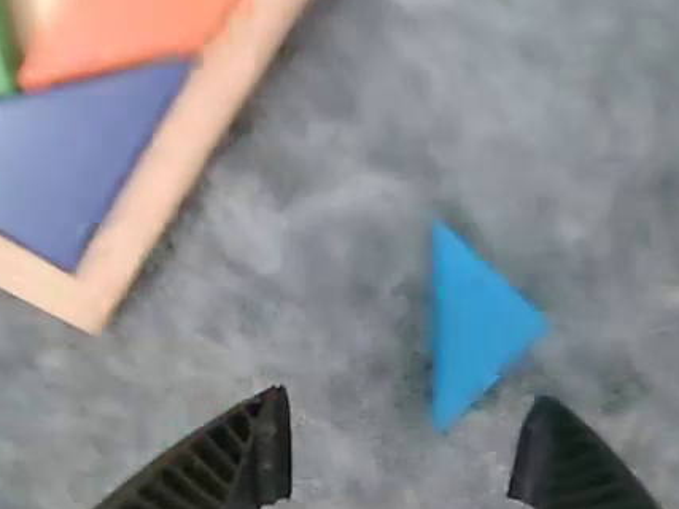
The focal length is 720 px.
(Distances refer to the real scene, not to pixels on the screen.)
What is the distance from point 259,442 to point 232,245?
5.1cm

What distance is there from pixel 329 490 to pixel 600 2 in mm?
122

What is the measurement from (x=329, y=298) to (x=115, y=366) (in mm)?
50

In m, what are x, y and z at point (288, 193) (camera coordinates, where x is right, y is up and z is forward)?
(-0.011, 0.013, 0.150)

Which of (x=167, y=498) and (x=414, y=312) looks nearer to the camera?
(x=167, y=498)

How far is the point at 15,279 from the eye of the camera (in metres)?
0.142

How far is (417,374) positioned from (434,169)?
47 mm

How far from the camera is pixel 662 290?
0.161 m

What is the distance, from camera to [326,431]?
0.166 meters

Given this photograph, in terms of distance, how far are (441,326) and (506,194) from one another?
0.031m

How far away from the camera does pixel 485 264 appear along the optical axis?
15.2cm

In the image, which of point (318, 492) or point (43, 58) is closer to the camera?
point (43, 58)

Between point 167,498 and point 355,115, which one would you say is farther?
point 355,115

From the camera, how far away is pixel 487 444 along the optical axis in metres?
0.169

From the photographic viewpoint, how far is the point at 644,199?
15.5cm

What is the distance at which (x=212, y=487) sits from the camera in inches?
4.06

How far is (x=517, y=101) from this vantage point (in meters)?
0.148

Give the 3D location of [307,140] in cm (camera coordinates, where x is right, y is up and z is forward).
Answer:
(-0.6, 2.3, 14.7)

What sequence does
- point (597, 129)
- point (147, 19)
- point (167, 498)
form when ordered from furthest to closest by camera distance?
point (597, 129), point (147, 19), point (167, 498)

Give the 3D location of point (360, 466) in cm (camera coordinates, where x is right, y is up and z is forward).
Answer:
(0.5, -5.1, 16.9)

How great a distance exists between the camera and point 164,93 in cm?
13.4

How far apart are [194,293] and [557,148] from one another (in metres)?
0.083

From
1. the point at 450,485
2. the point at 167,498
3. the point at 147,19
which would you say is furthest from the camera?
the point at 450,485
